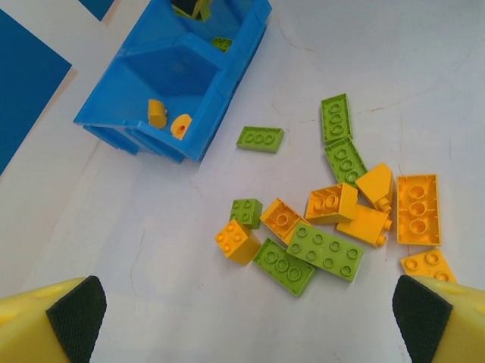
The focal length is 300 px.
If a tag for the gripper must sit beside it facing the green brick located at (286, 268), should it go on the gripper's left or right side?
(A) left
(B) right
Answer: B
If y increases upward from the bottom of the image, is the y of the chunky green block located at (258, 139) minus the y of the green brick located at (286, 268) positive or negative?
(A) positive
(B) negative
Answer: A
